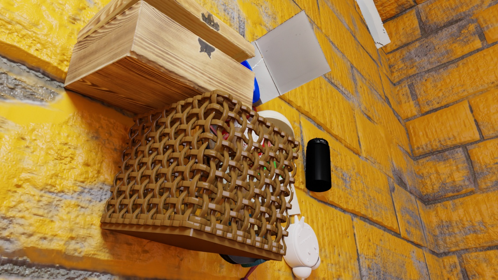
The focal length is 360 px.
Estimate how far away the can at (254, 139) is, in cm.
94.5
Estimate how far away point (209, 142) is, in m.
0.83
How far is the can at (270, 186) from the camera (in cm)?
93.8
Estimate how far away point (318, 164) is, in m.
1.22
